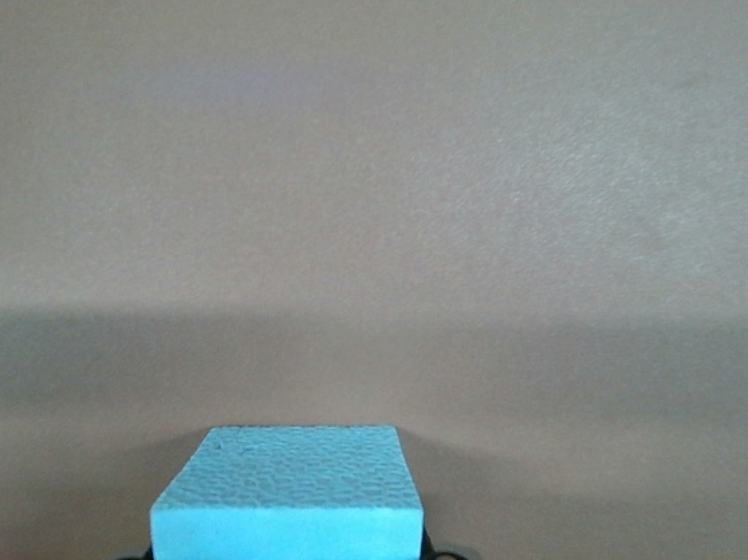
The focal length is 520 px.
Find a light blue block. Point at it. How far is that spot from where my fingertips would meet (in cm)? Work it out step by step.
Where the fingertips would meet: pixel (298, 512), depth ≈ 16.4 cm
Light blue block: pixel (286, 529), depth ≈ 10.6 cm
Ahead = object depth - fingertip depth = 10.6 - 16.4 = -5.8 cm
Right of the fingertips ≈ 0.1 cm
Down from the fingertips ≈ -1.7 cm
Straight-line distance = √(ahead² + right² + down²) = √((-5.8)² + 0.1² + (-1.7)²) = 6.0 cm
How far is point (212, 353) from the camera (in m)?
0.166
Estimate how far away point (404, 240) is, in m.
0.161
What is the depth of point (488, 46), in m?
0.154
